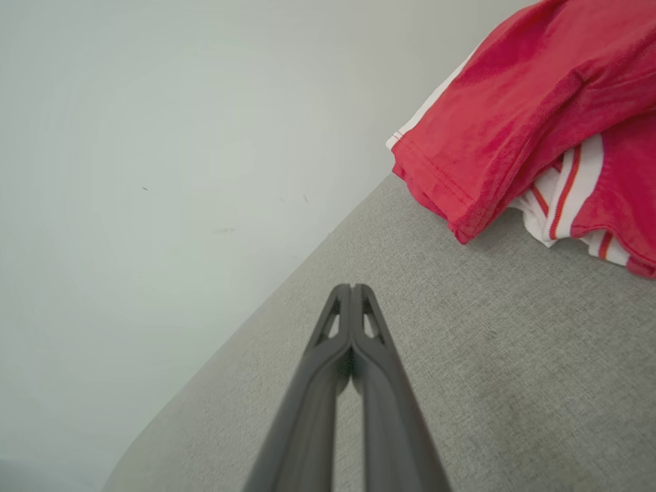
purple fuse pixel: Not in the image.
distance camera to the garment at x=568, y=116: 144 millimeters.
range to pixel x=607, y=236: 139 millimeters.
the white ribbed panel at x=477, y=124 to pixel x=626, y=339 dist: White ribbed panel not visible.
